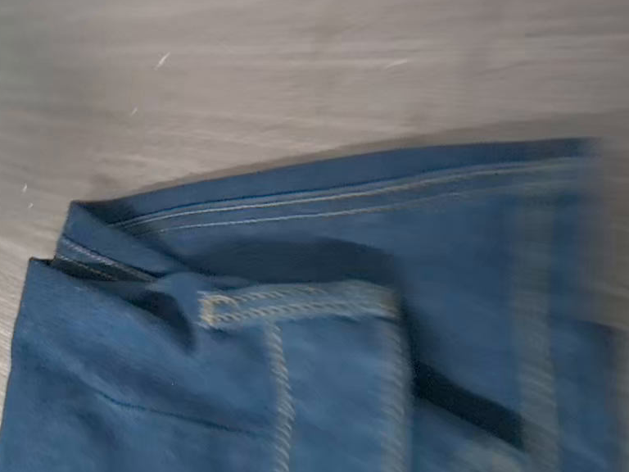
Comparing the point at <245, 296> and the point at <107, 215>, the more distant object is the point at <107, 215>.
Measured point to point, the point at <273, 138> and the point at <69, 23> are 16.2 centimeters apart.
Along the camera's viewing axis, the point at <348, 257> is 22.7 centimeters out.
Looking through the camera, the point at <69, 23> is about 31.1 centimeters away.
